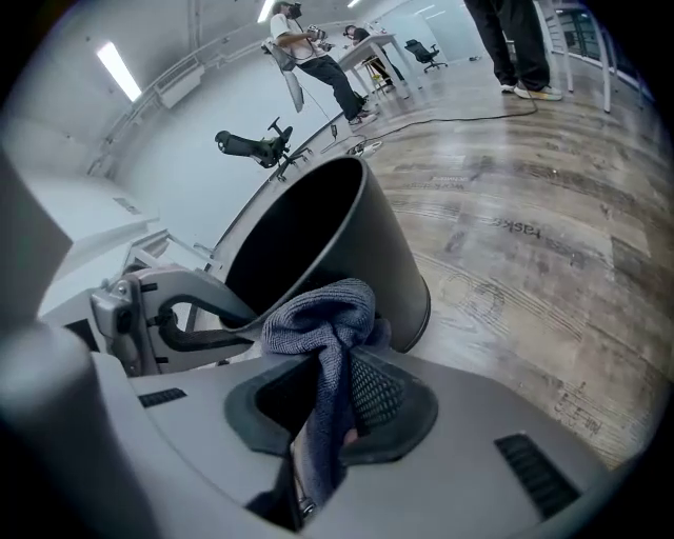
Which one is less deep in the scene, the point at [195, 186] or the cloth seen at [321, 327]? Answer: Should be the cloth seen at [321, 327].
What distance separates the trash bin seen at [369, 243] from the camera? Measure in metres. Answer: Approximately 0.108 m.
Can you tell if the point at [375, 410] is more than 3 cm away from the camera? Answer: Yes.
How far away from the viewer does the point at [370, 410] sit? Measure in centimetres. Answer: 7.4 cm, roughly.
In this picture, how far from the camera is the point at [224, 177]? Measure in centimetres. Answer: Roughly 251.5 cm.
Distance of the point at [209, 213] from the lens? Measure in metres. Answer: That's 2.628 m.
